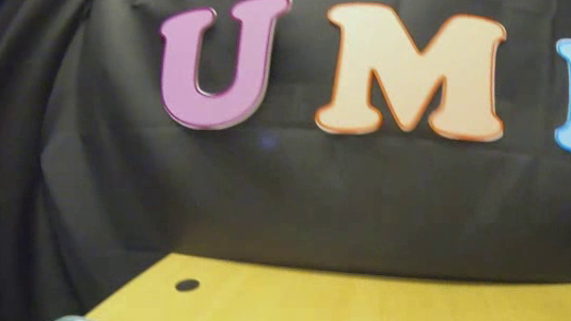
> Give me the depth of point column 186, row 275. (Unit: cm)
Estimated at 69.7 centimeters.
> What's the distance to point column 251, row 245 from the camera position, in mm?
Roughly 728 millimeters.
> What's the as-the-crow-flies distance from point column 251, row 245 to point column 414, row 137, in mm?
Roughly 425 millimeters in a straight line.
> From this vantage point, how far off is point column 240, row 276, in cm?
Estimated at 68.1 centimeters.
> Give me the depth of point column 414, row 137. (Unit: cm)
Close to 58.3 centimeters.
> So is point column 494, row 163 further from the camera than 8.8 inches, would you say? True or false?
True.
